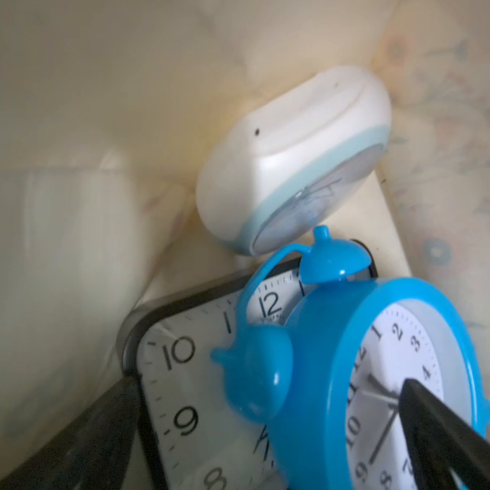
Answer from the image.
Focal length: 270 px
If things can only be pushed leftward in the camera's view, which of the rounded-square alarm clock at (x=301, y=152) or the bright blue twin-bell clock at (x=404, y=319) should be pushed to widen the gap between them?
The rounded-square alarm clock

Does a tool sliding straight from the rounded-square alarm clock at (x=301, y=152) to the bright blue twin-bell clock at (x=404, y=319) move toward the image's right edge?
Yes

Adding atmospheric haze in post, where far objects fade toward gray, which of the bright blue twin-bell clock at (x=404, y=319) or the rounded-square alarm clock at (x=301, y=152) would fade more toward gray?
The bright blue twin-bell clock

If you pan a magnifier upward starting at the photo's bottom edge, which of the rounded-square alarm clock at (x=301, y=152) or the bright blue twin-bell clock at (x=404, y=319) does it pass over first?
The bright blue twin-bell clock

